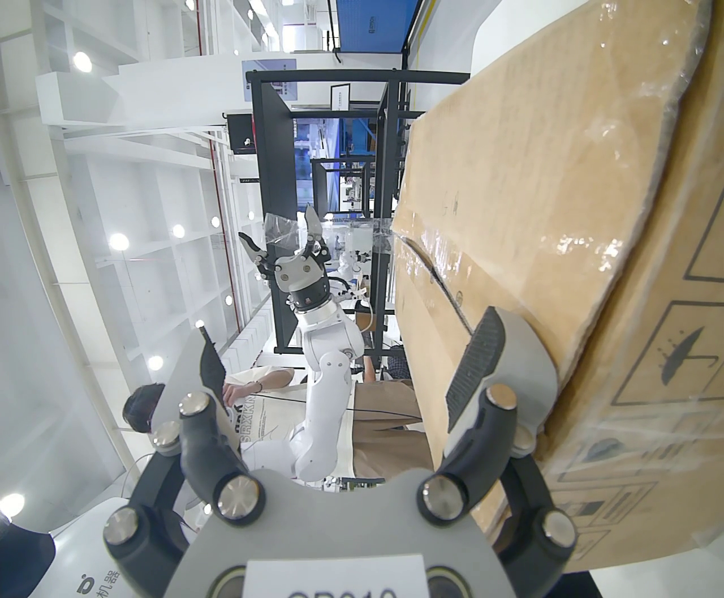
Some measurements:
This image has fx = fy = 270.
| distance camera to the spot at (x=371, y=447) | 0.863 m. |
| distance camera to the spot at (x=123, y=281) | 3.592 m. |
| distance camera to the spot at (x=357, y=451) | 0.859 m. |
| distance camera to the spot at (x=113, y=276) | 3.466 m. |
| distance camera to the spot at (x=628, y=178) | 0.058 m. |
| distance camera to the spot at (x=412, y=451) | 0.852 m. |
